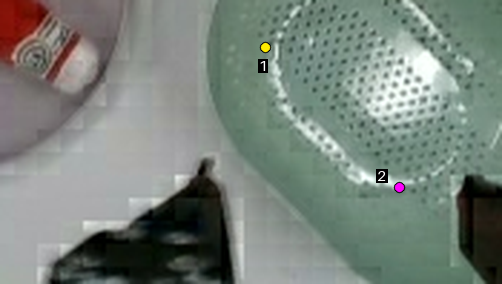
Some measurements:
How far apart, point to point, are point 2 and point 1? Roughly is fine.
It's about 5 in.

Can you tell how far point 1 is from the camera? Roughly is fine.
Approximately 21 in.

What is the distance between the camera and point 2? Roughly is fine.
22 in from the camera.

